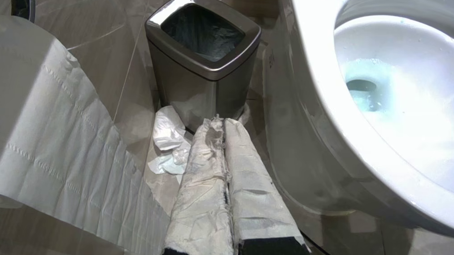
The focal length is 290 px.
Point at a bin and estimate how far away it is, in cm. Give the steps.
Pixel: (202, 37)
Endpoints: (154, 69), (257, 46)
Size in pixels = sqrt((257 - 154)^2 + (69 - 46)^2) = 106 px
True size: about 25.2 cm
Distance = focal length * true size / size in pixels = 290 * 25.2 / 106 = 68.9 cm
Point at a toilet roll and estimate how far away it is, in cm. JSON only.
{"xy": [13, 137], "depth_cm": 15.2}
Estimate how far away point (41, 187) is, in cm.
17.6
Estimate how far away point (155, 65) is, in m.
0.70
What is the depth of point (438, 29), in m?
0.52
